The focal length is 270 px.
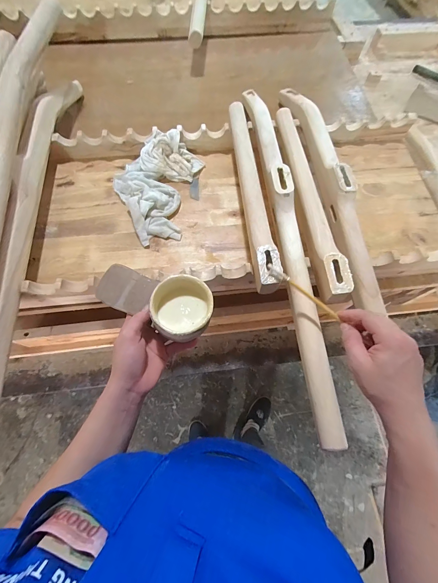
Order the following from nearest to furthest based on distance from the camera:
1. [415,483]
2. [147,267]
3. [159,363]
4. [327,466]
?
[415,483] < [159,363] < [147,267] < [327,466]

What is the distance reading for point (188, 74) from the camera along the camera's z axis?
2.392 feet

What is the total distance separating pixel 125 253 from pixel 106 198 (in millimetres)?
134

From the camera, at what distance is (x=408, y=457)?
260 millimetres

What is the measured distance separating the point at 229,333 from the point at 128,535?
453mm

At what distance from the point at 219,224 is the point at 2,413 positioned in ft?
4.41

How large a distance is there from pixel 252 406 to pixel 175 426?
0.37 meters

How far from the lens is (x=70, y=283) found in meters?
0.43

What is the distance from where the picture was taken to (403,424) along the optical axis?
10.35 inches

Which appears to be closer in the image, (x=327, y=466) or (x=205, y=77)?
(x=205, y=77)

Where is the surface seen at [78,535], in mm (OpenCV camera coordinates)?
(-100, 174, 190)

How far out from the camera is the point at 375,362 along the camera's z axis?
0.930 feet

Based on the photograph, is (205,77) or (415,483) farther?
(205,77)

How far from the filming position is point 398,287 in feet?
1.73

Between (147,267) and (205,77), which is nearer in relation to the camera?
(147,267)

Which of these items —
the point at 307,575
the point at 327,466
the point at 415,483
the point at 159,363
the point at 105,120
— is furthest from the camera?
the point at 327,466

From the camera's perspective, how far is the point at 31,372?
22.99 inches

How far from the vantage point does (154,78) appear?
0.71m

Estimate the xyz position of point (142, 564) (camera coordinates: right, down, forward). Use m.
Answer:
(-0.050, 0.179, 0.175)

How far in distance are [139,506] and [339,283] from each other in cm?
33.1

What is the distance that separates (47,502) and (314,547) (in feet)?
0.70

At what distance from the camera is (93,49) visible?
74.9 centimetres

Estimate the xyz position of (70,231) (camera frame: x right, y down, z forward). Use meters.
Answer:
(-0.282, -0.115, 0.507)
